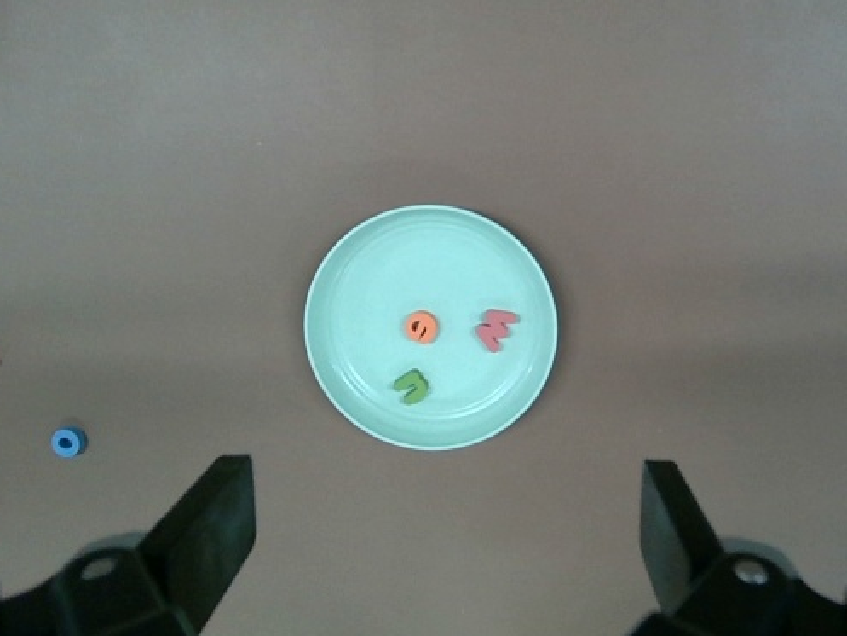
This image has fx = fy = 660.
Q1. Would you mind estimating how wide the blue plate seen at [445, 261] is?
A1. Approximately 19.7 cm

